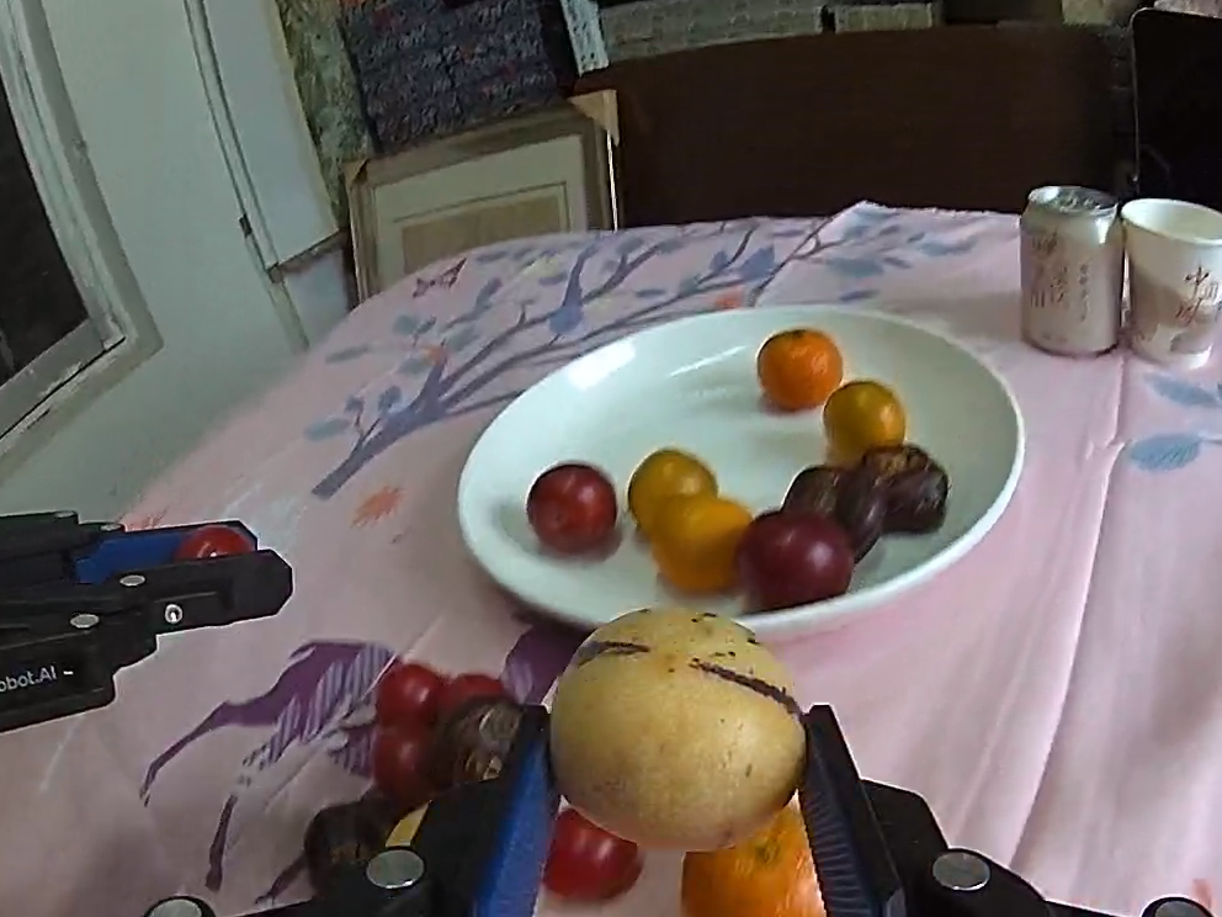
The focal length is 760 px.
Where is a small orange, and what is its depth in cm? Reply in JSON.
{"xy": [802, 360], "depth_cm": 36.7}
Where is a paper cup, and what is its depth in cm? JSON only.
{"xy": [1179, 249], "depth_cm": 31.7}
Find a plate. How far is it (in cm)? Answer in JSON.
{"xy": [679, 382], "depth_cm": 42.8}
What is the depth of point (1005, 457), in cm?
28.9
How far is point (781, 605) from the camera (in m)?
0.256
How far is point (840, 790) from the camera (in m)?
0.094
